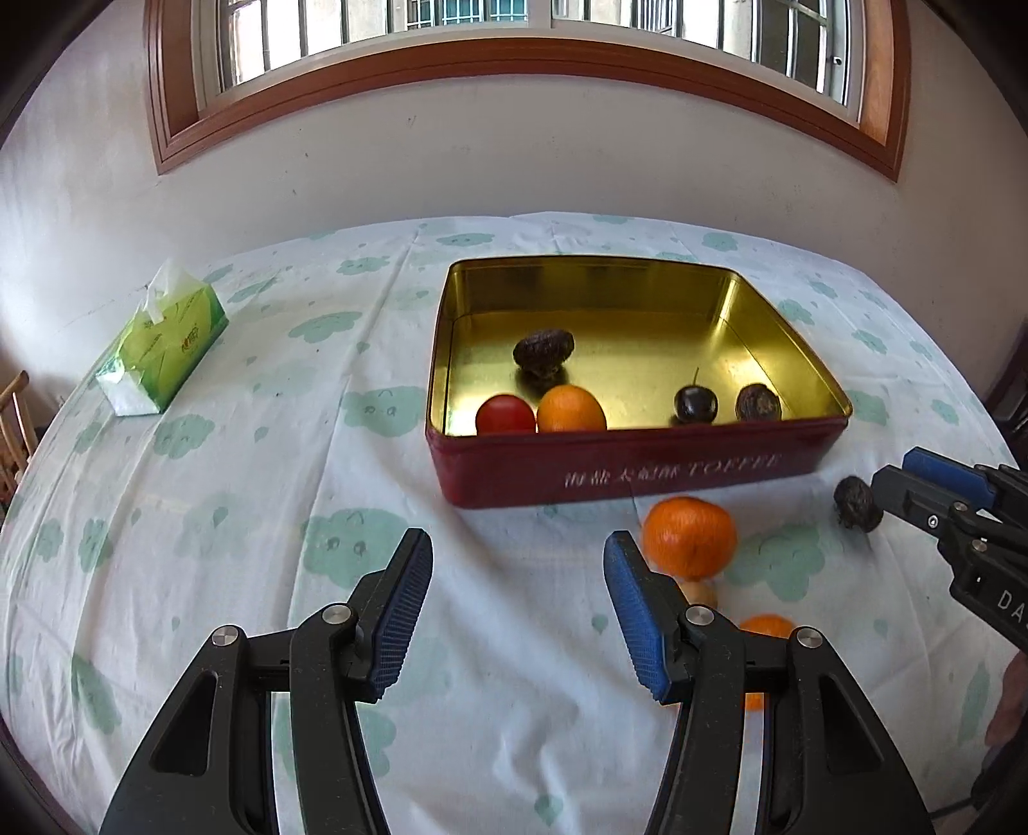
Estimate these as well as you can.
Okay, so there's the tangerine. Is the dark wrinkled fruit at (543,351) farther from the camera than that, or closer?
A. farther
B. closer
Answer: A. farther
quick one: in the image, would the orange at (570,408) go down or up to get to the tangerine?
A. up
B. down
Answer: B. down
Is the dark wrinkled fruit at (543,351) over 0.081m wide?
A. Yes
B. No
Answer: B. No
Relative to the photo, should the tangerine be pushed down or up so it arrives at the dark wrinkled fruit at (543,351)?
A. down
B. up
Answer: B. up
